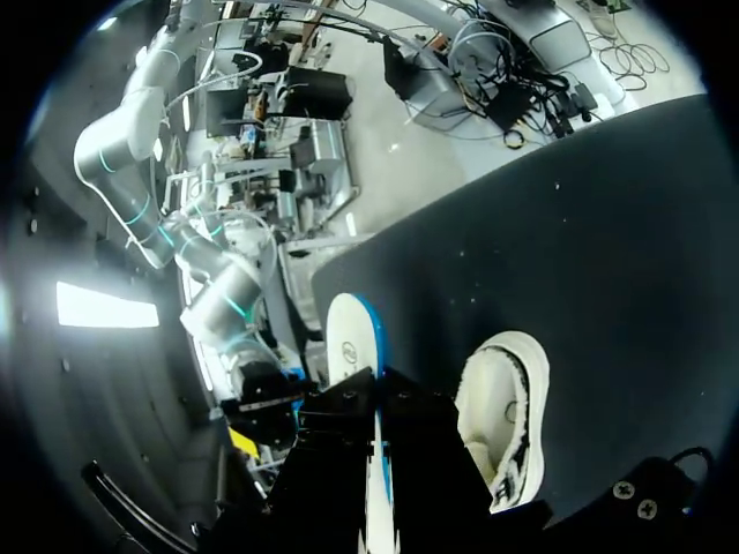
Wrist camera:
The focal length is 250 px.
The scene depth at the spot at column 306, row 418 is 7.3 cm.
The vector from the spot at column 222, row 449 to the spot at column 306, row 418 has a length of 548.2 cm.
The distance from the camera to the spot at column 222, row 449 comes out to 327.4 cm.
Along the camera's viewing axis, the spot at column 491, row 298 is 22.8 cm out.
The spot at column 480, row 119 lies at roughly 77.0 cm from the camera.
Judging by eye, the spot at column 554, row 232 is 16.0 cm from the camera.
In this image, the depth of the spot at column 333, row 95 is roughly 156.6 cm.
